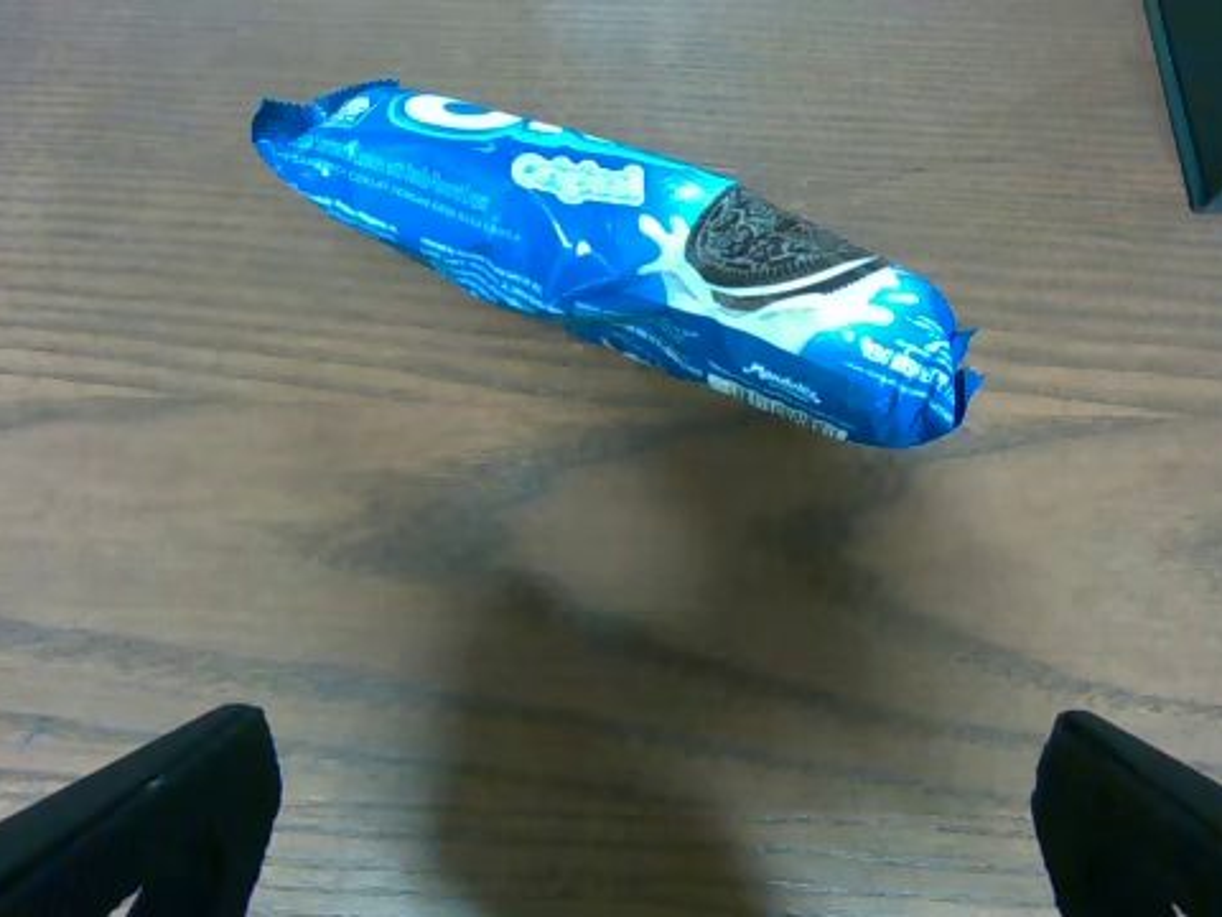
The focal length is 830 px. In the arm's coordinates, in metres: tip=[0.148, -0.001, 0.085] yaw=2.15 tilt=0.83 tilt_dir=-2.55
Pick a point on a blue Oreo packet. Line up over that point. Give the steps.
Blue Oreo packet: at (612, 240)
Where the gripper would land: (647, 769)
Error right in the picture ≈ -0.010 m
Error up in the picture ≈ 0.114 m
Picture right, in the arm's axes = (cos(yaw), sin(yaw)) = (cos(2.15), sin(2.15)) = (-0.547, 0.837)
Picture up, in the arm's axes = (-sin(yaw), cos(yaw)) = (-0.837, -0.547)
Move = error right · picture right + error up · picture up = -0.010 · (-0.547, 0.837) + 0.114 · (-0.837, -0.547) = (-0.090, -0.071) m
Goal = tip + move = (0.148, -0.001) + (-0.090, -0.071) = (0.058, -0.072) m
Length of the move = √((-0.090)² + (-0.071)²) = 0.115 m
Lined up before the move (within 0.02 m)? 0.115 ≥ 0.02, so no
